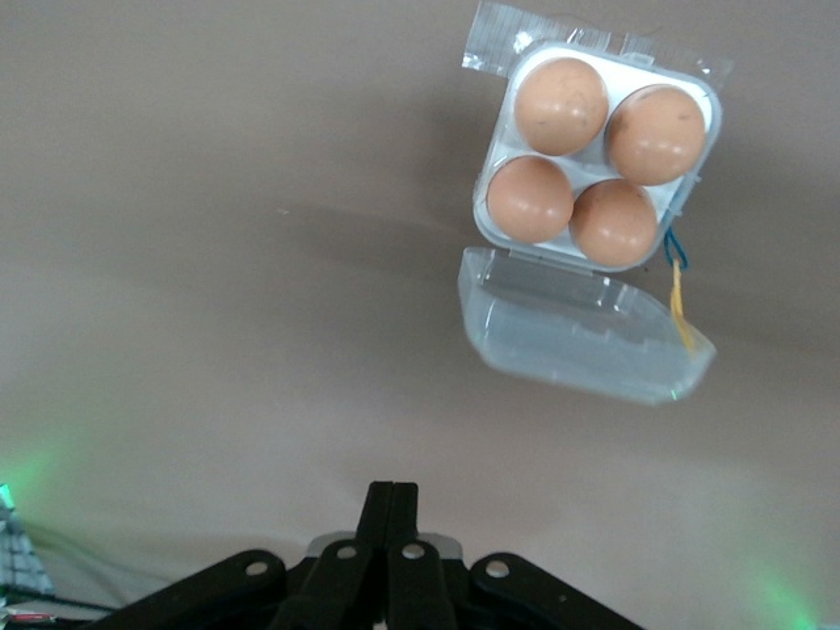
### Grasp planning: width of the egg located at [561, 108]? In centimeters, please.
4.1 centimeters

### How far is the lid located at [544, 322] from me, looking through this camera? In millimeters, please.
248 millimeters

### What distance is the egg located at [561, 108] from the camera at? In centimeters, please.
22.0 centimeters

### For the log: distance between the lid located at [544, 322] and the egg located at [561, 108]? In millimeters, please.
97 millimeters

